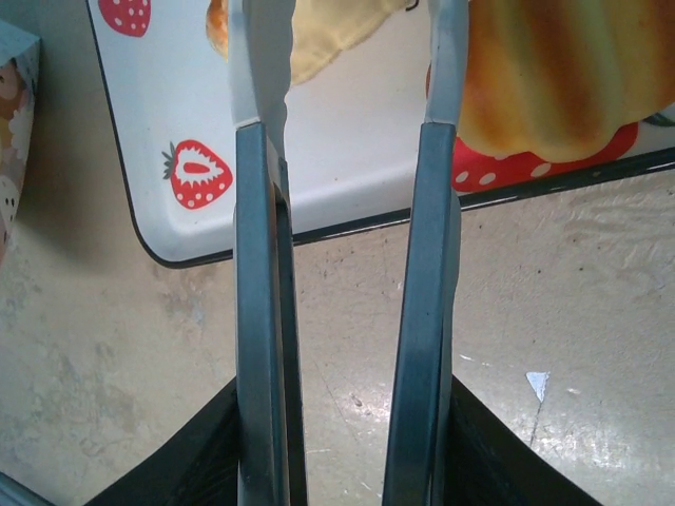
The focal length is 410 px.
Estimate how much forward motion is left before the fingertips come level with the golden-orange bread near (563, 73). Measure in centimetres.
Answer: It's 6.9 centimetres.
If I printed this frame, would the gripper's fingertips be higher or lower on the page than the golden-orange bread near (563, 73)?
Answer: In the frame, the gripper's fingertips appear lower than the golden-orange bread near (563, 73).
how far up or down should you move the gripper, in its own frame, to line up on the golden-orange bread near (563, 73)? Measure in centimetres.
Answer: Shift 6.3 centimetres up.
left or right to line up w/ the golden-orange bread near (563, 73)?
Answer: For the golden-orange bread near (563, 73), it's right.
